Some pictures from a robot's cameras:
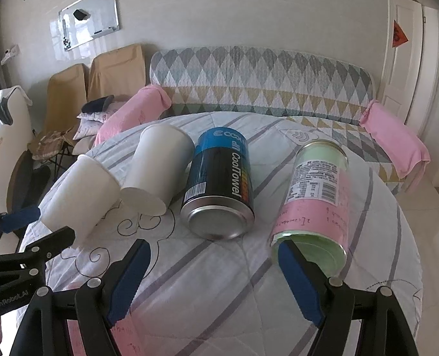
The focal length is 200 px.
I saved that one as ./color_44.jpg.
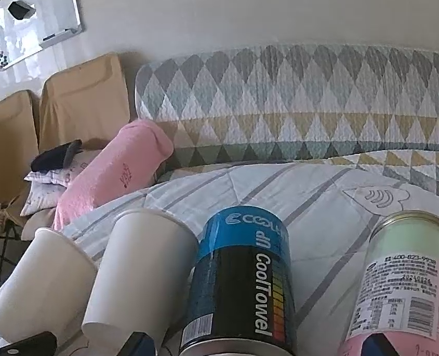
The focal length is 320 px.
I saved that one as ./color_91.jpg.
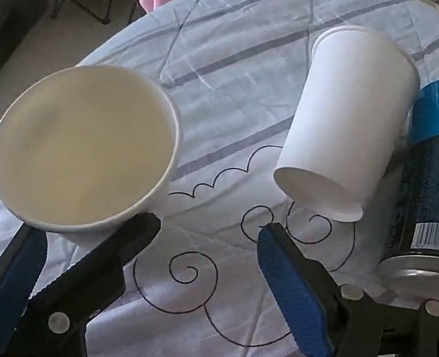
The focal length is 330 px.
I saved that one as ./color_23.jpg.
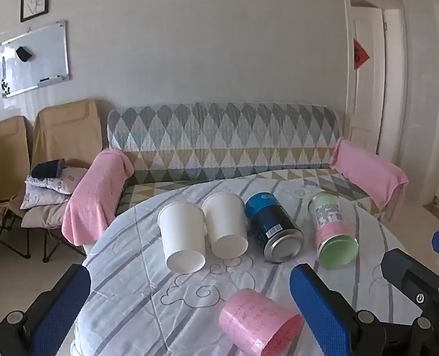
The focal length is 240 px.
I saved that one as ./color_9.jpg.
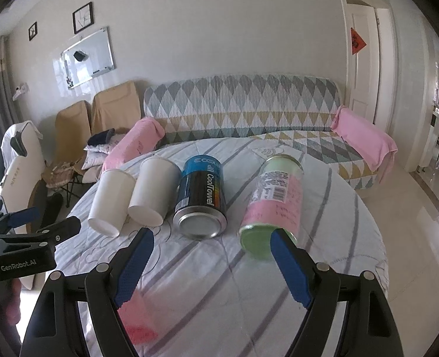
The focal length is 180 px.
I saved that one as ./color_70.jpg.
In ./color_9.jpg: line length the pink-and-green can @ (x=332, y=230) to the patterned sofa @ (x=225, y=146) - 45.5in
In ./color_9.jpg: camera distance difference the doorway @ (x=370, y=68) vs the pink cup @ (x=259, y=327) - 76.7in
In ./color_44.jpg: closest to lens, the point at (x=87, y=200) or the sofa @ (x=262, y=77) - the point at (x=87, y=200)
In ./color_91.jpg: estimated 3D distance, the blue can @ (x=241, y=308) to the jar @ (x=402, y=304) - 3.0in
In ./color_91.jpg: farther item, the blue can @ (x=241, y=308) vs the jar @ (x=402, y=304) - the blue can
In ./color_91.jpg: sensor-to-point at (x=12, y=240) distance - 65.0in
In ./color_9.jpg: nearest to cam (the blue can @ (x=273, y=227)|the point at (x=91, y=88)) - the blue can @ (x=273, y=227)
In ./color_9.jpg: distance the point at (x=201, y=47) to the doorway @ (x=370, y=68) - 79.6in
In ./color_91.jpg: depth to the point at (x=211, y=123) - 48.5in
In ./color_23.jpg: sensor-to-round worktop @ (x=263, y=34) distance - 9.5in
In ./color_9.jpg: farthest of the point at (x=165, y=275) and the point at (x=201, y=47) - the point at (x=201, y=47)
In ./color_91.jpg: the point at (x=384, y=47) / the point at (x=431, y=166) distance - 21.3in
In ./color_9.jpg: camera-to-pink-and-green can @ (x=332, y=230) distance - 12.1in
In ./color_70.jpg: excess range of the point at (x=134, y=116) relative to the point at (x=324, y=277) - 47.6in
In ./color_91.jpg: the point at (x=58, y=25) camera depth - 51.1in
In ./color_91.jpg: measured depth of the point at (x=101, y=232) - 12.9in
